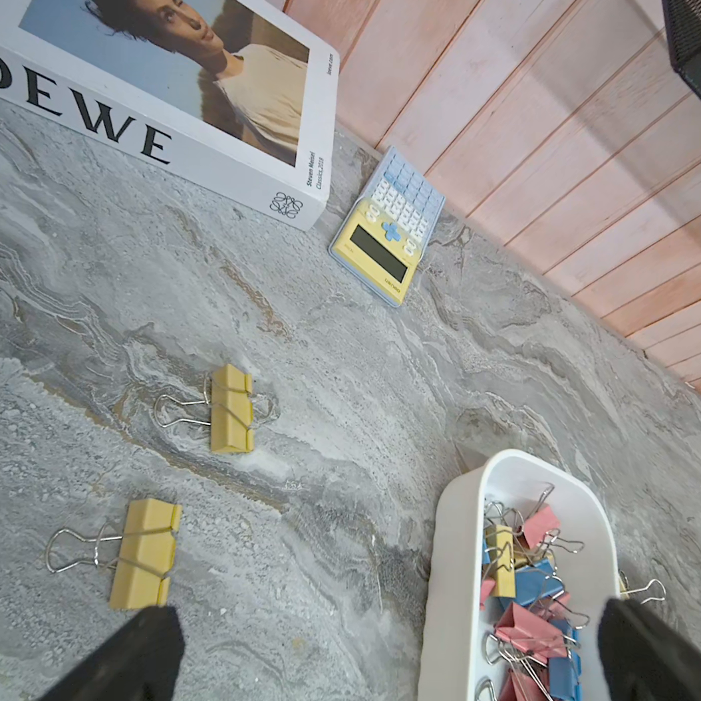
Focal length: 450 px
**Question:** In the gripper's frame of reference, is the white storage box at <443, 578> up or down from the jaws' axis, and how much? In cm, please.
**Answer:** Down by 17.9 centimeters.

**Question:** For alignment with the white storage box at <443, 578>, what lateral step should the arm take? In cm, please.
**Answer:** Right by 3.8 centimeters.

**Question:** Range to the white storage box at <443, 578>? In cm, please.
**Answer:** 31.5 centimeters.

